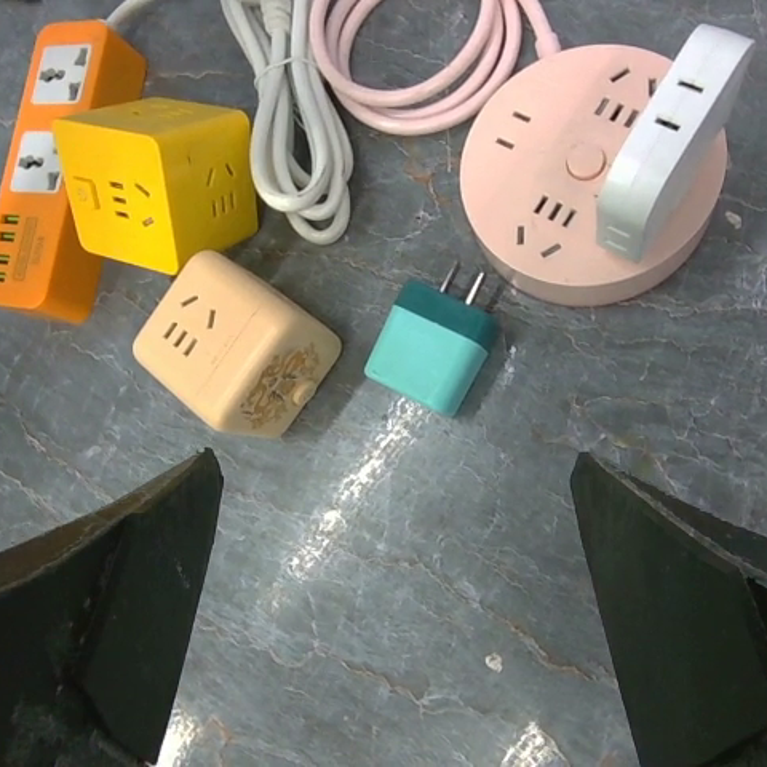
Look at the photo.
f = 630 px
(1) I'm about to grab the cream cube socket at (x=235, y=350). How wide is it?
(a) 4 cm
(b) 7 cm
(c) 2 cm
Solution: b
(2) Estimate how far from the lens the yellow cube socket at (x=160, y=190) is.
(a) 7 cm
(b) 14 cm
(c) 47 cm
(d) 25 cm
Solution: d
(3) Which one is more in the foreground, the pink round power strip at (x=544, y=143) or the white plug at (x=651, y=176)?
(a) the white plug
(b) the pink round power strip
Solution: a
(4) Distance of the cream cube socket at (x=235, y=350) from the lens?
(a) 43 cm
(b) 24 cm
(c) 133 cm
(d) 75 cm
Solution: b
